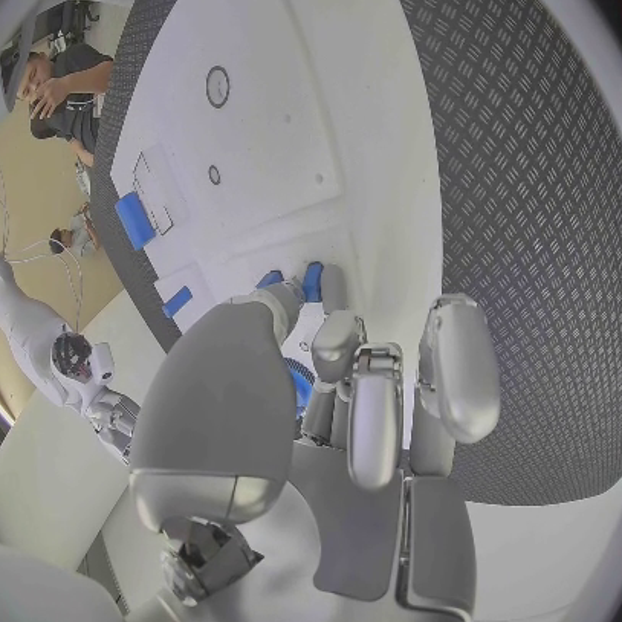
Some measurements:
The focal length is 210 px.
distant one of the point at (200, 118), the point at (176, 298): the point at (176, 298)
sensor-to-board seen at (275, 110) distance: 3.7 inches
the point at (329, 112) camera range: 3.5 inches
less depth (the point at (249, 139) vs the point at (167, 194)): the point at (249, 139)
the point at (410, 182) camera distance: 3.6 inches
